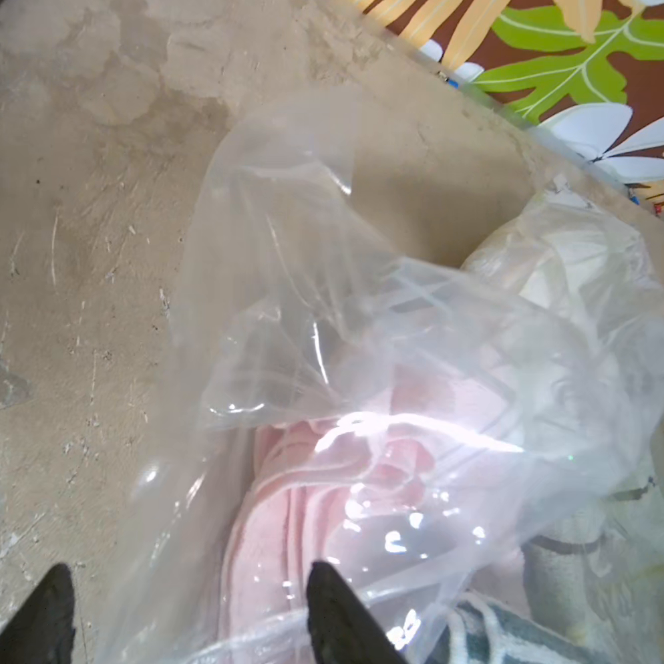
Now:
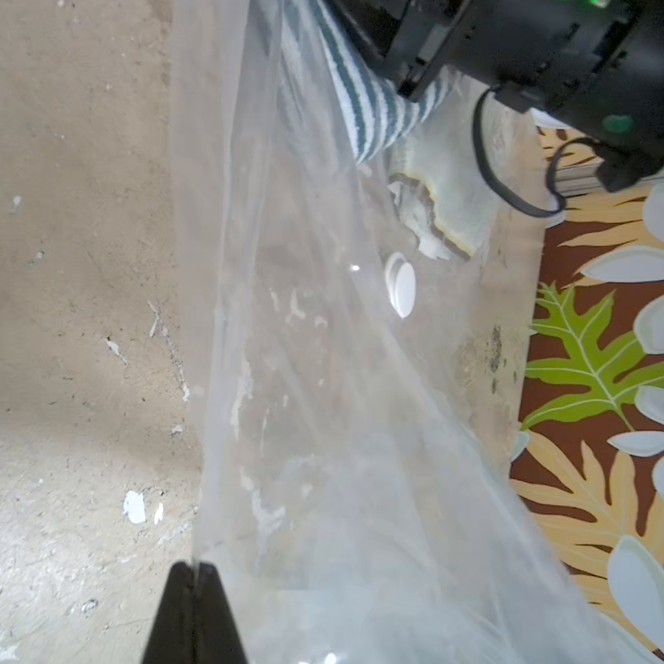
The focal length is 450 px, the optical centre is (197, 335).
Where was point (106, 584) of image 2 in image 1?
out of view
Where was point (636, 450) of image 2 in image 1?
out of view
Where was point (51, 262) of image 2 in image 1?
out of view
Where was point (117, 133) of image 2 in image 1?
out of view
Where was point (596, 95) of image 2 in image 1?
moved
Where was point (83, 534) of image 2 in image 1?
out of view
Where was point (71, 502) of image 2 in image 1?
out of view
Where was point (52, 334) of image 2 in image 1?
out of view
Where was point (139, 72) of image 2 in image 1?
out of view
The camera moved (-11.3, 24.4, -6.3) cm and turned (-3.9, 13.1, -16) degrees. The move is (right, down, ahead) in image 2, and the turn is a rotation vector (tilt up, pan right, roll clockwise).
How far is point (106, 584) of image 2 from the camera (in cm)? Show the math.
In image 1: out of view, so can't triangulate
Depth by eye: about 20.2 cm
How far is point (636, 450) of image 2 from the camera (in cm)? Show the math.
In image 1: out of view, so can't triangulate
Depth by eye: about 62.1 cm
